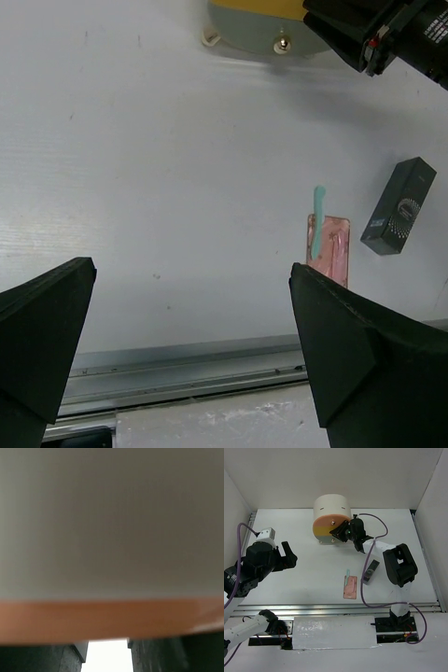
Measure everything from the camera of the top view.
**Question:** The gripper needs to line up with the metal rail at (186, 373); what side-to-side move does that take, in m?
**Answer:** left by 0.017 m

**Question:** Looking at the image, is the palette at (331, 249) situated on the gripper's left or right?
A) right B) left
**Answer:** A

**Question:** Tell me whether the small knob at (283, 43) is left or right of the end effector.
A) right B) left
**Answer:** A

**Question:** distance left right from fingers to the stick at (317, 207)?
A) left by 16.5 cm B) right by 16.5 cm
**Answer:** B

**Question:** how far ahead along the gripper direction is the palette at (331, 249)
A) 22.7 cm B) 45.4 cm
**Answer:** A

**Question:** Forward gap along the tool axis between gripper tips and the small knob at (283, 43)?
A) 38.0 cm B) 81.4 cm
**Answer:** A

